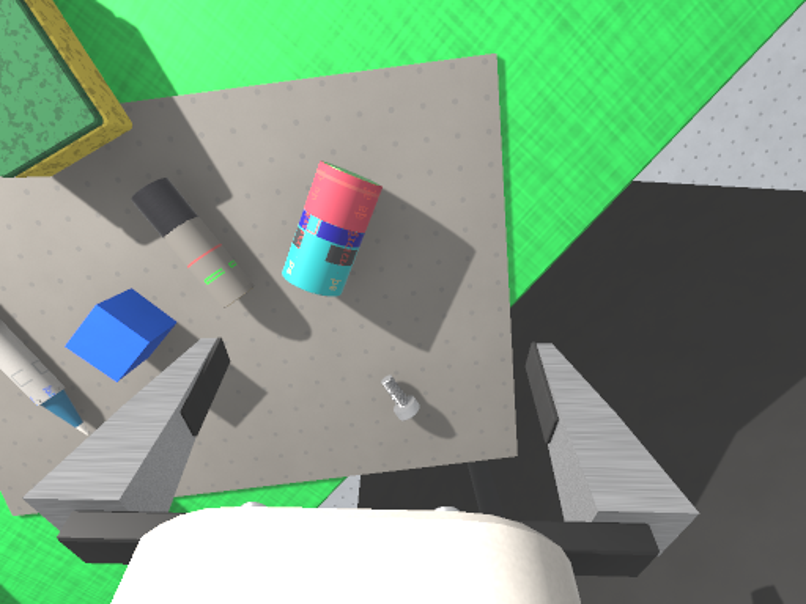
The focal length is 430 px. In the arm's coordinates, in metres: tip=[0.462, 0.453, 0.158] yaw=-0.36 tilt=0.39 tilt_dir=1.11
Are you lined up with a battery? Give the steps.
Battery: at (331, 230)
Going straight down, the gripper lands at: (384, 265)
Error right in the picture ≈ -0.025 m
Error up in the picture ≈ 0.024 m
Picture right, in the arm's axes = (cos(yaw), sin(yaw)) = (cos(-0.36), sin(-0.36)) = (0.936, -0.352)
Picture up, in the arm's axes = (-sin(yaw), cos(yaw)) = (0.352, 0.936)
Move = error right × picture right + error up × picture up = -0.025 × (0.936, -0.352) + 0.024 × (0.352, 0.936) = (-0.015, 0.031) m
Target = tip + move = (0.462, 0.453) + (-0.015, 0.031) = (0.447, 0.484) m
Length of the move = √((-0.015)² + 0.031²) = 0.034 m
Lined up (within 0.02 m)? 0.034 ≥ 0.02, so no
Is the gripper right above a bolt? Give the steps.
Bolt: at (403, 403)
Going straight down, the gripper lands at: (384, 265)
Error right in the picture ≈ 0.012 m
Error up in the picture ≈ -0.083 m
Picture right, in the arm's axes = (cos(yaw), sin(yaw)) = (cos(-0.36), sin(-0.36)) = (0.936, -0.352)
Picture up, in the arm's axes = (-sin(yaw), cos(yaw)) = (0.352, 0.936)
Move = error right × picture right + error up × picture up = 0.012 × (0.936, -0.352) + (-0.083) × (0.352, 0.936) = (-0.018, -0.082) m
Target = tip + move = (0.462, 0.453) + (-0.018, -0.082) = (0.444, 0.371) m
Length of the move = √((-0.018)² + (-0.082)²) = 0.084 m
Lined up (within 0.02 m)? 0.084 ≥ 0.02, so no
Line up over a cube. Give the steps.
Cube: at (120, 334)
Going straight down, the gripper lands at: (384, 265)
Error right in the picture ≈ -0.135 m
Error up in the picture ≈ -0.030 m
Picture right, in the arm's axes = (cos(yaw), sin(yaw)) = (cos(-0.36), sin(-0.36)) = (0.936, -0.352)
Picture up, in the arm's axes = (-sin(yaw), cos(yaw)) = (0.352, 0.936)
Move = error right × picture right + error up × picture up = -0.135 × (0.936, -0.352) + (-0.030) × (0.352, 0.936) = (-0.137, 0.019) m
Target = tip + move = (0.462, 0.453) + (-0.137, 0.019) = (0.325, 0.472) m
Length of the move = √((-0.137)² + 0.019²) = 0.138 m
Lined up before moving (within 0.02 m)? 0.138 ≥ 0.02, so no
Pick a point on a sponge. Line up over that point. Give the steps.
Sponge: at (49, 93)
Going straight down, the gripper lands at: (384, 265)
Error right in the picture ≈ -0.146 m
Error up in the picture ≈ 0.082 m
Picture right, in the arm's axes = (cos(yaw), sin(yaw)) = (cos(-0.36), sin(-0.36)) = (0.936, -0.352)
Picture up, in the arm's axes = (-sin(yaw), cos(yaw)) = (0.352, 0.936)
Move = error right × picture right + error up × picture up = -0.146 × (0.936, -0.352) + 0.082 × (0.352, 0.936) = (-0.108, 0.128) m
Target = tip + move = (0.462, 0.453) + (-0.108, 0.128) = (0.354, 0.581) m
Length of the move = √((-0.108)² + 0.128²) = 0.167 m
Lined up before moving (within 0.02 m)? 0.167 ≥ 0.02, so no
